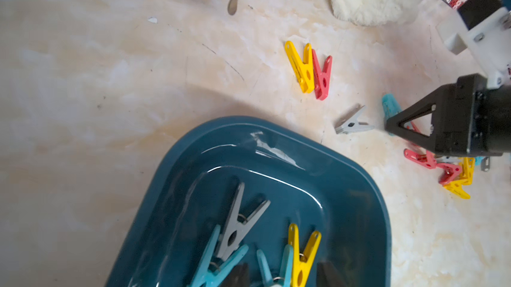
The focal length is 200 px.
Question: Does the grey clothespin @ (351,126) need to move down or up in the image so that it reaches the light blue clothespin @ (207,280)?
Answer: down

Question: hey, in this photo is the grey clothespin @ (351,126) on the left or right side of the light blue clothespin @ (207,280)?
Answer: right

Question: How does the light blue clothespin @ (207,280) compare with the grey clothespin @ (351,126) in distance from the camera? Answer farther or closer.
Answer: closer

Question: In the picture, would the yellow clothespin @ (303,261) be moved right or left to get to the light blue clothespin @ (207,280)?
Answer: left

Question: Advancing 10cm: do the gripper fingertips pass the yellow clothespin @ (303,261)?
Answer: yes

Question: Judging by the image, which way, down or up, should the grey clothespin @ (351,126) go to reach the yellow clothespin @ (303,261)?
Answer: down

